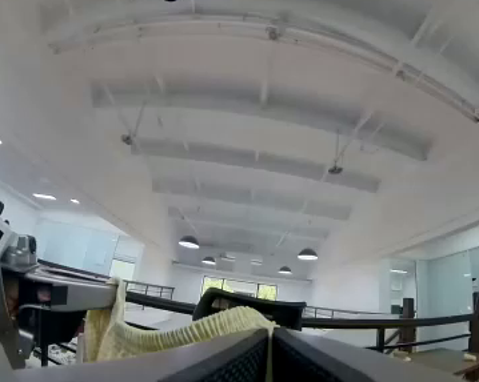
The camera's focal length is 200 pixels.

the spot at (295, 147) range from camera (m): 3.69
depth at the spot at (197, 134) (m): 3.91
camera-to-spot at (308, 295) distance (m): 6.52
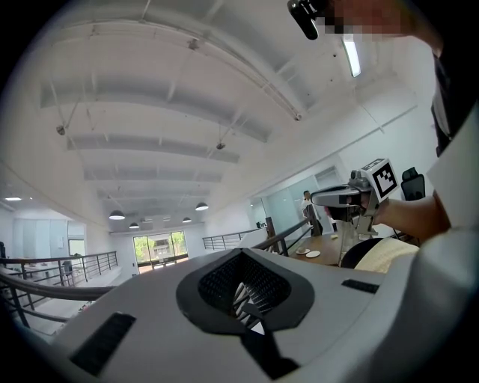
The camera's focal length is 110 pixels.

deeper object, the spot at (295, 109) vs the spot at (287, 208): spot at (287, 208)
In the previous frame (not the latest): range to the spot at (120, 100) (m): 3.26
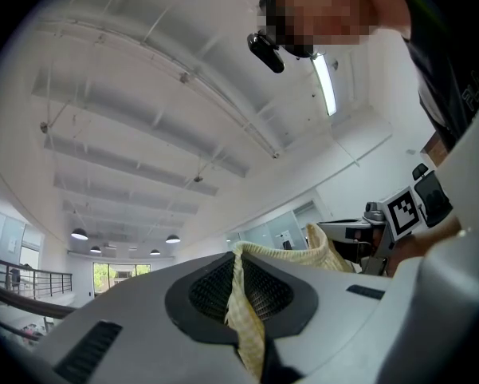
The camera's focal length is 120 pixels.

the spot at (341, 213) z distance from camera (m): 2.24
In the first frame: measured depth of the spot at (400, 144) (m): 2.72
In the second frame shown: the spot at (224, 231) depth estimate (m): 5.90
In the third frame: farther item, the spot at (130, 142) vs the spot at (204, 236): spot at (204, 236)
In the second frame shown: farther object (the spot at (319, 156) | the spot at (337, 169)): spot at (337, 169)
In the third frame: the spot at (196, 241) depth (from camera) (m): 5.06
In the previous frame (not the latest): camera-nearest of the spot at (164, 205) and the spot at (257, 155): spot at (257, 155)
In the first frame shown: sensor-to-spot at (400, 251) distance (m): 3.00
